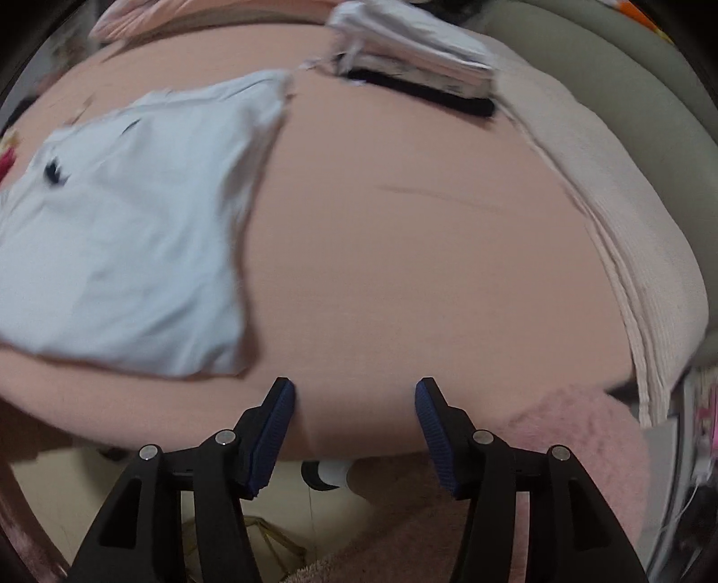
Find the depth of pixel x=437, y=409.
8.8 cm

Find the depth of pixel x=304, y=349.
12.5 cm

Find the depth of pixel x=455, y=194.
18.8 cm

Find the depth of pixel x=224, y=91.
19.8 cm

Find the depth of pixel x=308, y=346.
12.6 cm

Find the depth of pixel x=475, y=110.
25.7 cm

